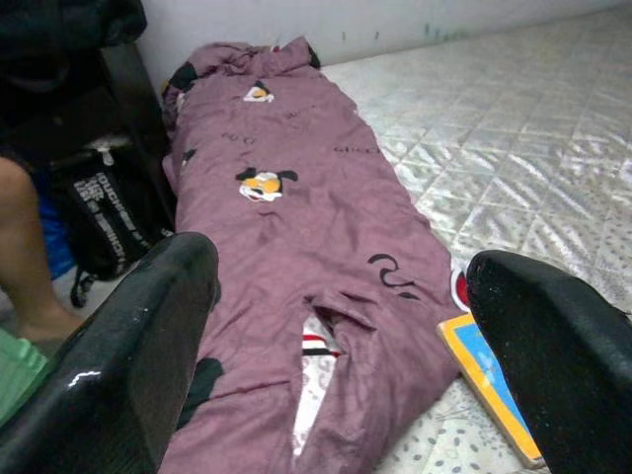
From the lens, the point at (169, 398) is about 7.3 cm away.
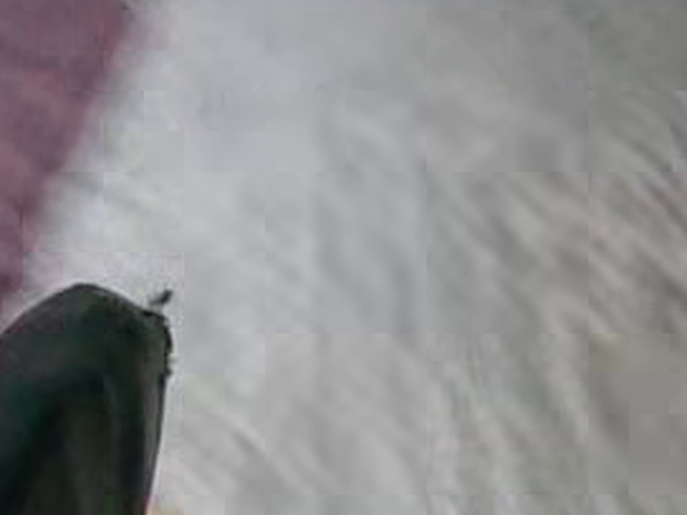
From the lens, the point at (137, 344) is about 9.2 cm away.
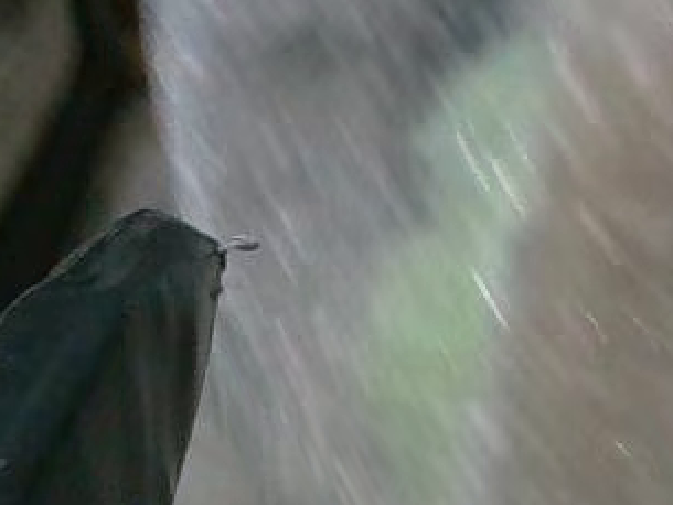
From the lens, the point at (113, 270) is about 8.2 cm away.
